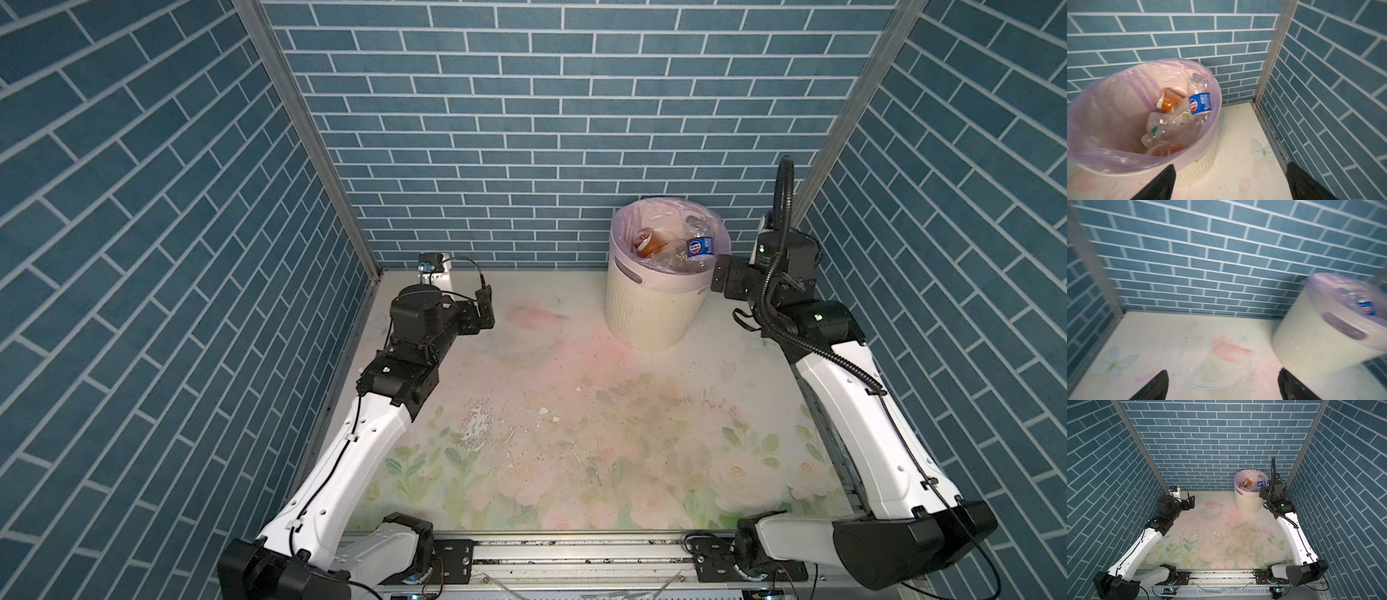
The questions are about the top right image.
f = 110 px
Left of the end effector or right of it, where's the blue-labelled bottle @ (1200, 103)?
Left for the blue-labelled bottle @ (1200, 103).
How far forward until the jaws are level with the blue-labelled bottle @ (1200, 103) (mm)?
Around 177 mm forward.
